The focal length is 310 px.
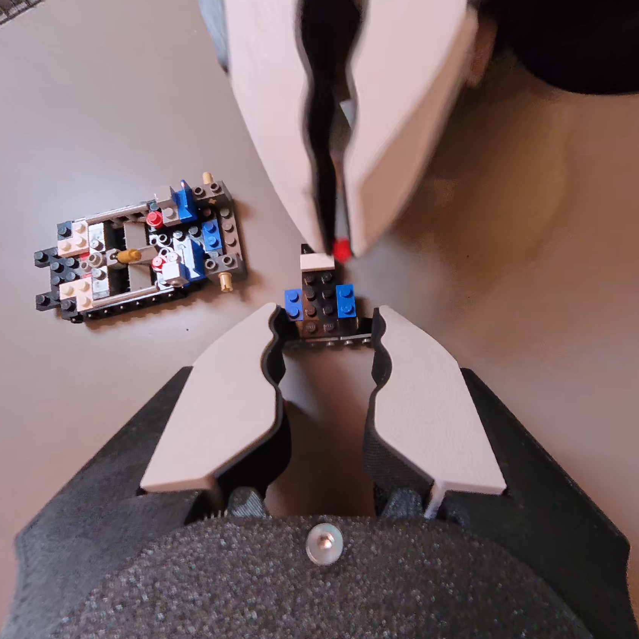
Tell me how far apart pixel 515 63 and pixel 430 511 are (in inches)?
9.06

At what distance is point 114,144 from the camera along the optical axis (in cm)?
18.8

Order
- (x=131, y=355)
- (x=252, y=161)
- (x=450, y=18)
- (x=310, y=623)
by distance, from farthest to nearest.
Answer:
(x=252, y=161) → (x=131, y=355) → (x=450, y=18) → (x=310, y=623)

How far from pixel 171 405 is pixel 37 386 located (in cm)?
12.8

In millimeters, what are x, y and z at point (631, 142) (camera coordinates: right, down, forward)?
(159, -89, 154)

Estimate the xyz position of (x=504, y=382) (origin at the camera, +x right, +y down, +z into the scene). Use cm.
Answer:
(8.3, 2.9, 13.2)

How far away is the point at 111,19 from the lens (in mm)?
214

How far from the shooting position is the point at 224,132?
7.18 inches

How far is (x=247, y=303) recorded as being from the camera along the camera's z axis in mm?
155

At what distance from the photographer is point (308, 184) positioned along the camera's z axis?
8.6 centimetres

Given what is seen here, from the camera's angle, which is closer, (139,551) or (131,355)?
(139,551)

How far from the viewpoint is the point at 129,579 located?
0.044 metres

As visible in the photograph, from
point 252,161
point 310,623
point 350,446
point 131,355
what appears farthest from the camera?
point 252,161

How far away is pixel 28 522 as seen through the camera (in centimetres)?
13.8

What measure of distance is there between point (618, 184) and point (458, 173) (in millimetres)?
77

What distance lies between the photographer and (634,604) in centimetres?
10.6

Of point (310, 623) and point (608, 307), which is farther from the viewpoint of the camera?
point (608, 307)

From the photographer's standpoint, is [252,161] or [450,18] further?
[252,161]

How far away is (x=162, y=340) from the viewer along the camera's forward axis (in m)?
0.155

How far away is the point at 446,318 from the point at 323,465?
8.8cm

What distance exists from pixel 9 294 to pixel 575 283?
28.6 cm

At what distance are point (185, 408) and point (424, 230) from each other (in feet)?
0.439

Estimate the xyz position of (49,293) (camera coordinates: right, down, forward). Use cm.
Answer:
(-13.4, -1.2, 15.9)
